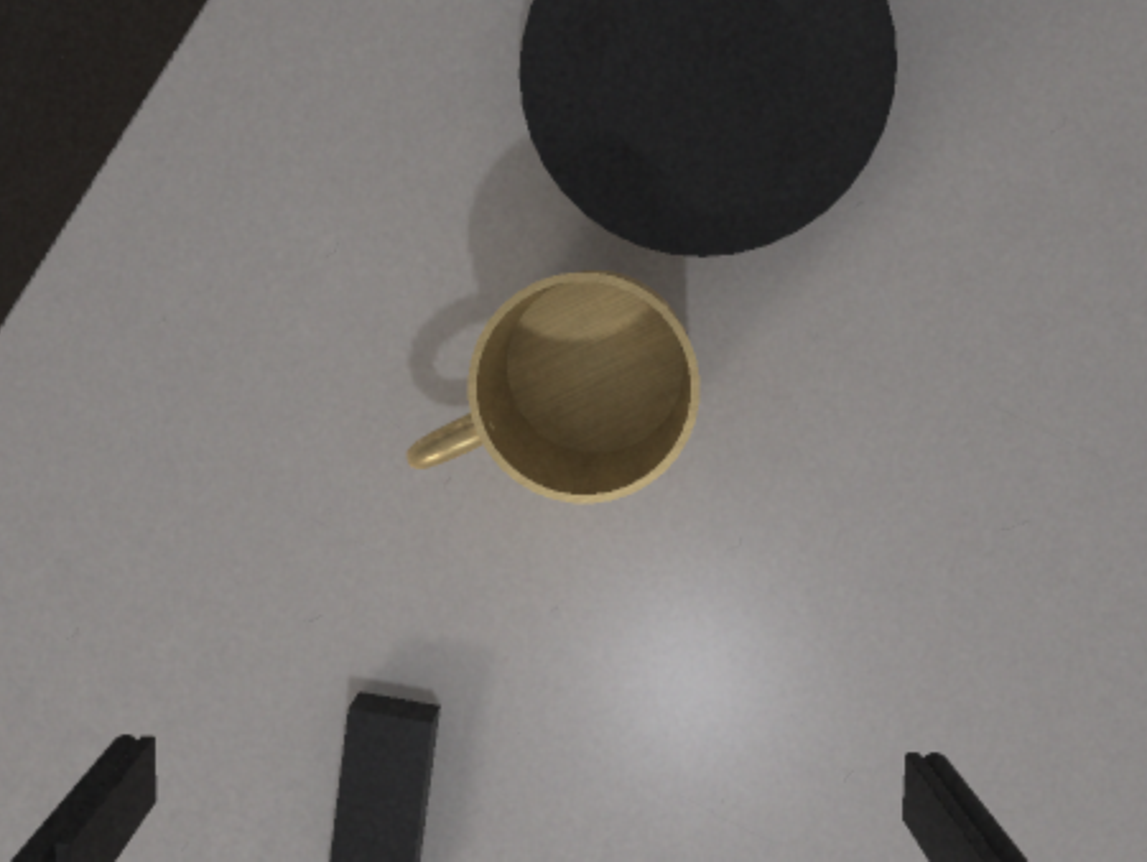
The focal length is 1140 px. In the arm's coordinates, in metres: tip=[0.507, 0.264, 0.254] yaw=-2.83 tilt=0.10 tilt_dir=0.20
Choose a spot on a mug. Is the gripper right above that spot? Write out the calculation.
Mug: at (577, 388)
Going straight down, the gripper lands at: (613, 418)
Error right in the picture ≈ -0.015 m
Error up in the picture ≈ 0.011 m
Picture right, in the arm's axes = (cos(yaw), sin(yaw)) = (cos(-2.83), sin(-2.83)) = (-0.952, -0.307)
Picture up, in the arm's axes = (-sin(yaw), cos(yaw)) = (0.307, -0.952)
Move = error right × picture right + error up × picture up = -0.015 × (-0.952, -0.307) + 0.011 × (0.307, -0.952) = (0.018, -0.006) m
Target = tip + move = (0.507, 0.264) + (0.018, -0.006) = (0.525, 0.258) m
Length of the move = √(0.018² + (-0.006)²) = 0.019 m
Lined up (within 0.02 m)? 0.019 < 0.02, so yes
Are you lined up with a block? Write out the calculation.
Block: at (383, 779)
Going straight down, the gripper lands at: (613, 418)
Error right in the picture ≈ -0.093 m
Error up in the picture ≈ -0.157 m
Picture right, in the arm's axes = (cos(yaw), sin(yaw)) = (cos(-2.83), sin(-2.83)) = (-0.952, -0.307)
Picture up, in the arm's axes = (-sin(yaw), cos(yaw)) = (0.307, -0.952)
Move = error right × picture right + error up × picture up = -0.093 × (-0.952, -0.307) + (-0.157) × (0.307, -0.952) = (0.040, 0.178) m
Target = tip + move = (0.507, 0.264) + (0.040, 0.178) = (0.547, 0.442) m
Length of the move = √(0.040² + 0.178²) = 0.182 m
Lined up (within 0.02 m)? 0.182 ≥ 0.02, so no
